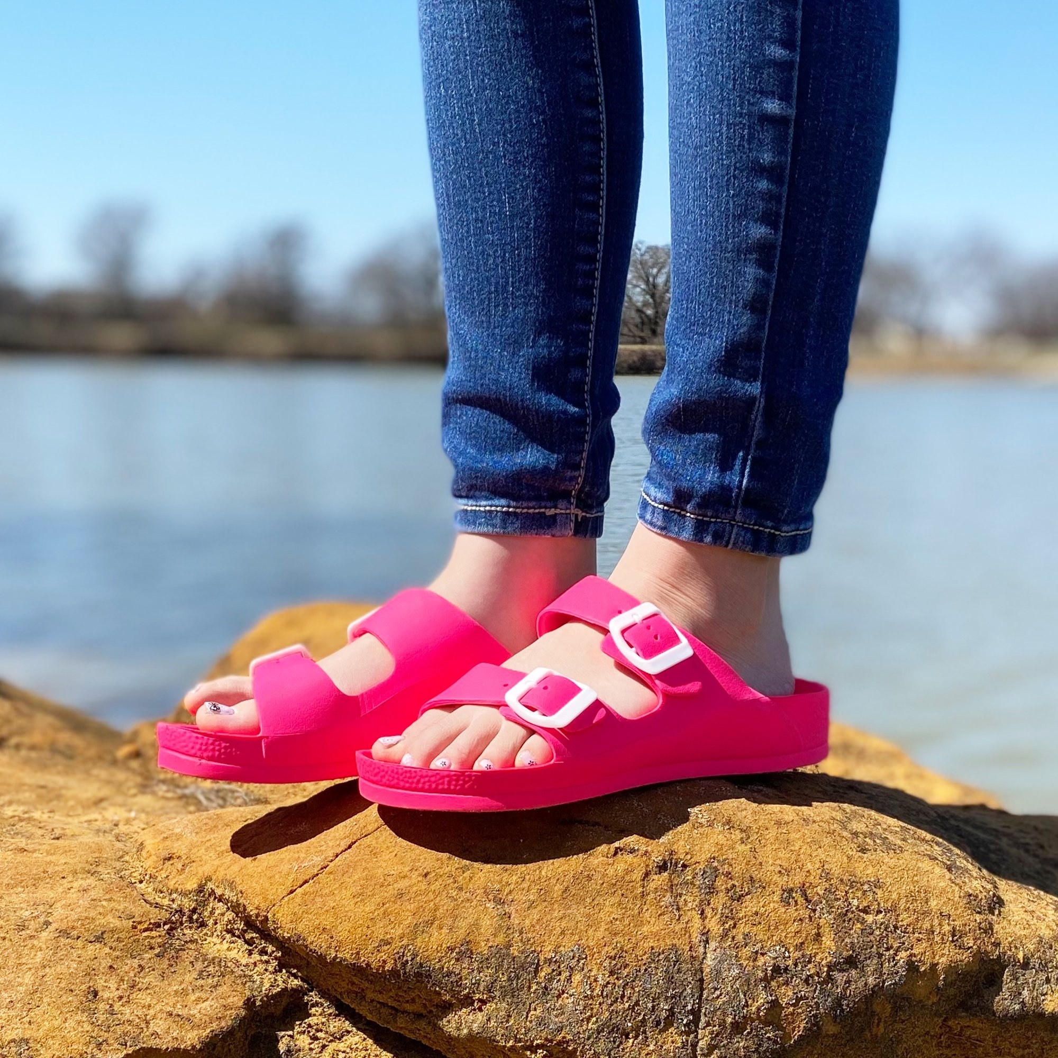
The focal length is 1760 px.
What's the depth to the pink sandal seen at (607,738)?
Roughly 92.7 centimetres.

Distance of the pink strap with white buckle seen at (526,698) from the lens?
92.3 centimetres.

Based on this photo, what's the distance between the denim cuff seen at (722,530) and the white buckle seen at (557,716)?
Just about 13.5 centimetres.

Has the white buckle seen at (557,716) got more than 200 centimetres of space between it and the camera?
No.

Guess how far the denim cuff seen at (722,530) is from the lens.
About 94.4 centimetres from the camera.

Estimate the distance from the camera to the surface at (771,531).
Its depth is about 95.0 centimetres.

